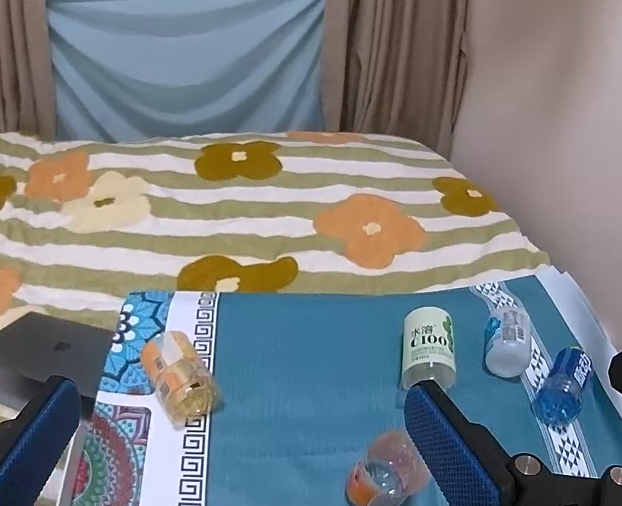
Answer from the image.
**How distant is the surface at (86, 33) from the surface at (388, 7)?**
1143 millimetres

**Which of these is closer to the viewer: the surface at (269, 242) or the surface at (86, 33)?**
the surface at (269, 242)

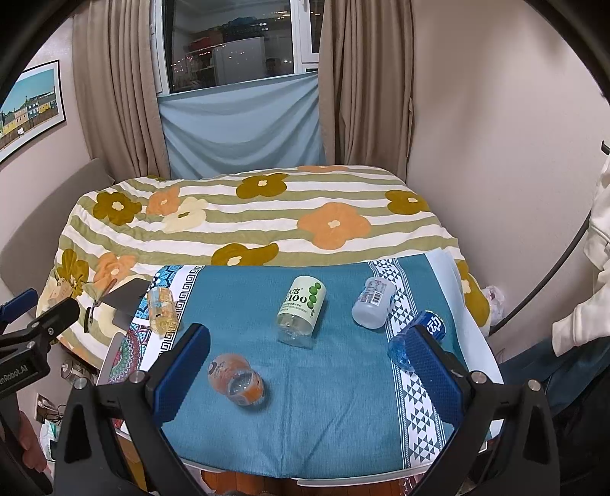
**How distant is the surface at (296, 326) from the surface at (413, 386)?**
216 millimetres

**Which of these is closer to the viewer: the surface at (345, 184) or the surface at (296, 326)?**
the surface at (296, 326)

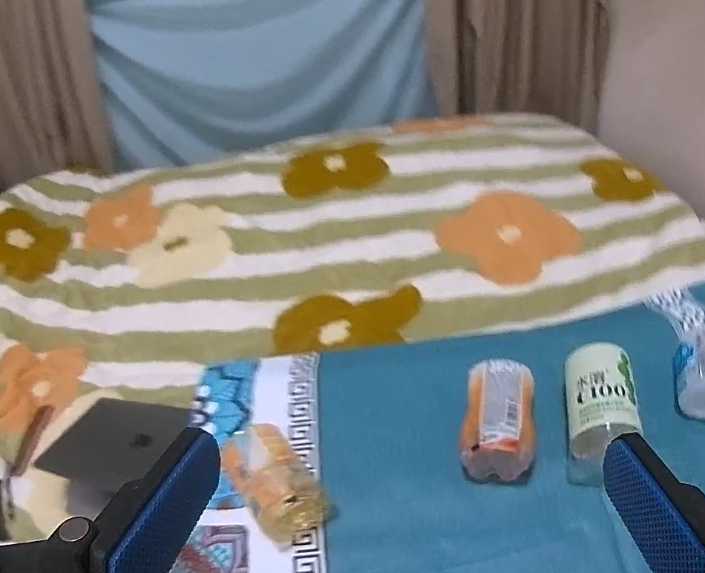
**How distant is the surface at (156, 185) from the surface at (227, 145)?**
431 millimetres

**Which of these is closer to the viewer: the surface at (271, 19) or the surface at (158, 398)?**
the surface at (158, 398)

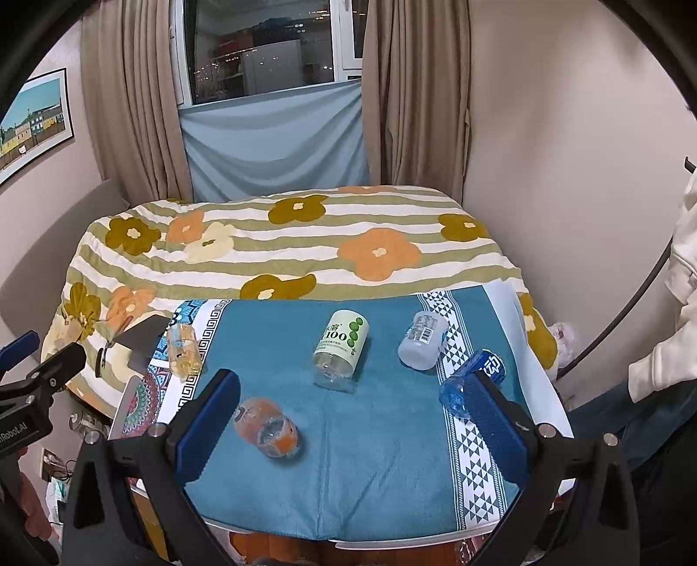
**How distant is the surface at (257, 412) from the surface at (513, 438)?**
276 millimetres

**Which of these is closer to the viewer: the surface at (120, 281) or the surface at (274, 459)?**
the surface at (274, 459)

